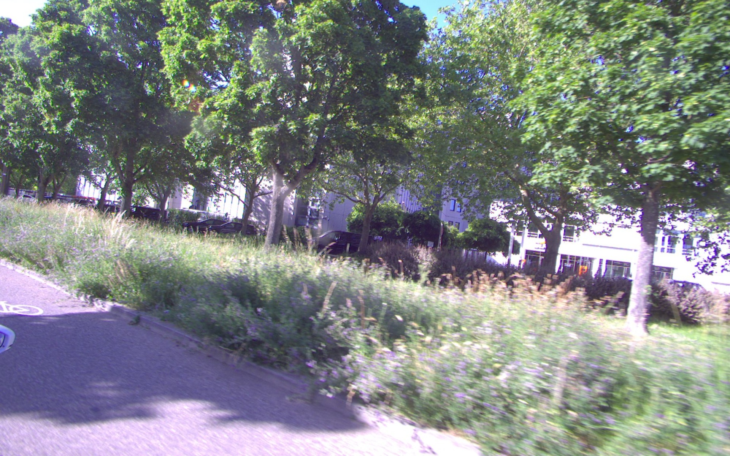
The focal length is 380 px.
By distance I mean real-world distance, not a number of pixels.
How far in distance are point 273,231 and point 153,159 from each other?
1050 cm

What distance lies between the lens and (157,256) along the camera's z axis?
22.9ft

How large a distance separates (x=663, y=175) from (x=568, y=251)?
38.0 m

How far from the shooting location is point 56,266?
19.8 ft

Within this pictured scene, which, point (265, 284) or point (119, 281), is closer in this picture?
point (265, 284)

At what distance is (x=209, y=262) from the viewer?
715cm

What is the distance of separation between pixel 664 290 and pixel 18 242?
19.3 meters

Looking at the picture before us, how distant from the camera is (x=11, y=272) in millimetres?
7181

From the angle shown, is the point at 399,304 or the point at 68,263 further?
the point at 68,263

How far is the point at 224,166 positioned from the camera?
1455 cm

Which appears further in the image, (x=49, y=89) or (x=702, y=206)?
(x=49, y=89)

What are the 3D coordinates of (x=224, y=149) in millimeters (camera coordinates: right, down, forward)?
(-6052, -3620, 15936)

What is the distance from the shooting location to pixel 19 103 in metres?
22.3

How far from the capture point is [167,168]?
23.7m

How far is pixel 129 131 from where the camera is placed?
52.2ft

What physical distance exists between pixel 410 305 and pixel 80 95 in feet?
54.4

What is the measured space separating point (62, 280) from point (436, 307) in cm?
538

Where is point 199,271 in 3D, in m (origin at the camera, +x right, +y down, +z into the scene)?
(-2.47, 0.47, 5.53)

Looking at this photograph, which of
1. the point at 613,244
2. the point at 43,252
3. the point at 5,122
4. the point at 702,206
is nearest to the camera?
the point at 43,252

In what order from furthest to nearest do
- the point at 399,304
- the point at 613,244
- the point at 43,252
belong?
the point at 613,244, the point at 43,252, the point at 399,304

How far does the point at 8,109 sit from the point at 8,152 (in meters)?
8.06

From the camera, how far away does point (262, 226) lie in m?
46.6

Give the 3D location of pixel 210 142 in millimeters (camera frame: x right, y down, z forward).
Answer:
(-6055, -3578, 14569)
